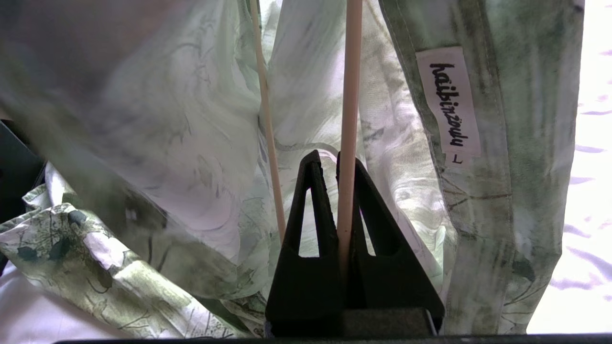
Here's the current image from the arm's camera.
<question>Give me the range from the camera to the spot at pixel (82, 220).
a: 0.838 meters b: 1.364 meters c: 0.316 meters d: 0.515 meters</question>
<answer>c</answer>
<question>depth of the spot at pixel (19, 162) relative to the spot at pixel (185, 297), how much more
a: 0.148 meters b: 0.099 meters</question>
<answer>b</answer>
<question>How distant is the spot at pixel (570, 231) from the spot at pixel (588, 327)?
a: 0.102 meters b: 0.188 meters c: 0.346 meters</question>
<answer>a</answer>
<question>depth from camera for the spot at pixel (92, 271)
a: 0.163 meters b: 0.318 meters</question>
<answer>b</answer>
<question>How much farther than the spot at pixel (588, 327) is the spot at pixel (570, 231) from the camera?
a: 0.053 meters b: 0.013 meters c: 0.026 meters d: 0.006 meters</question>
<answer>a</answer>
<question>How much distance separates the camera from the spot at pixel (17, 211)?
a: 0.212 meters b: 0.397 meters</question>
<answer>b</answer>
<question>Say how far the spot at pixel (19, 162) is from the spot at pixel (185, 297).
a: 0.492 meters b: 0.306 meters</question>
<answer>b</answer>
